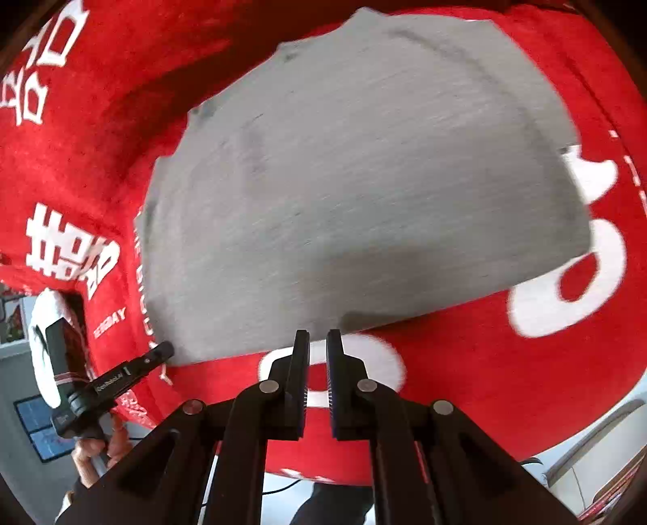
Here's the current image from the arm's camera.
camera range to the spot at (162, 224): 278 millimeters
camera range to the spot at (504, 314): 124 millimeters
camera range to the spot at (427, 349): 145 millimeters
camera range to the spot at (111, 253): 453 millimeters
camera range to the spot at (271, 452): 227 millimeters
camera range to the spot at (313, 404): 187 millimeters
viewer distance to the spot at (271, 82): 208 millimeters
